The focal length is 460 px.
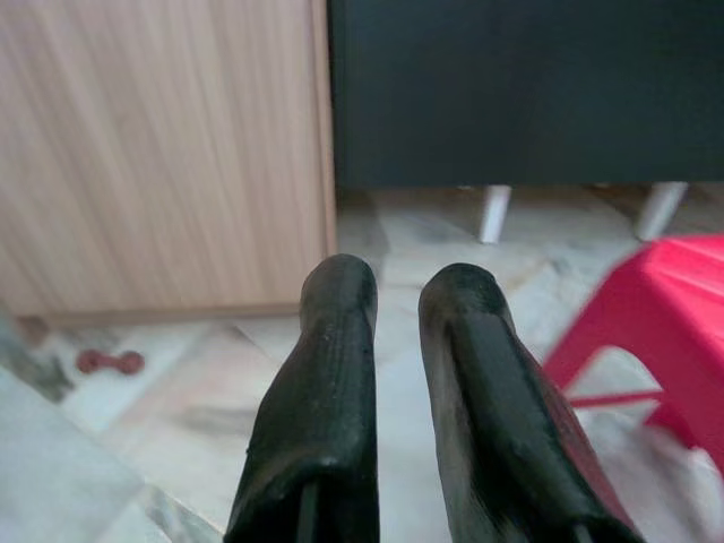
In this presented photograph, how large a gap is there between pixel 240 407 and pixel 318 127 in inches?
18.93

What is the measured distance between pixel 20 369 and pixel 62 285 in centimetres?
20.5

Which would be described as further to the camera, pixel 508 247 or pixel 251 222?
pixel 508 247

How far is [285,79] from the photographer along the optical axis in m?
0.572

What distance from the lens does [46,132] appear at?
591mm

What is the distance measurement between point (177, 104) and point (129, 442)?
52.8 cm

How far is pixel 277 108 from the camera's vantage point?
1.952ft

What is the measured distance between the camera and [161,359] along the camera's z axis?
853 mm

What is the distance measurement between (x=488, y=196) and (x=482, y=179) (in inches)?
6.49

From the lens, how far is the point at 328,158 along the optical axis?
66.1cm

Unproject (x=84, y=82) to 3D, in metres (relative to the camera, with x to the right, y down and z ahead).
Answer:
(-0.342, -0.230, 0.554)

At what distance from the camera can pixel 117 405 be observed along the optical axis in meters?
0.780

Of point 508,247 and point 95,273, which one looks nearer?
point 95,273

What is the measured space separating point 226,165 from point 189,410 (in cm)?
41.9

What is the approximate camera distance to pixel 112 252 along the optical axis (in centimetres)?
73.0

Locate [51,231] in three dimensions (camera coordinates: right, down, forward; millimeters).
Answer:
(-477, -60, 692)

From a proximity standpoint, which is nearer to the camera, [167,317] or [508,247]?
[167,317]

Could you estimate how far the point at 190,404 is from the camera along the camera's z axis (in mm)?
784

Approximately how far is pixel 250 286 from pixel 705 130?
0.899 m

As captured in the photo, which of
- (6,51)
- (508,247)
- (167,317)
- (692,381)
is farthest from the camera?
(508,247)

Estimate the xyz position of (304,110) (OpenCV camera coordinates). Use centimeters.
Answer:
(-7.9, -21.1, 60.1)

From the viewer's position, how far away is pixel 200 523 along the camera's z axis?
64.1cm

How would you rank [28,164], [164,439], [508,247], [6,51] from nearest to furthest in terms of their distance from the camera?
[6,51] → [28,164] → [164,439] → [508,247]
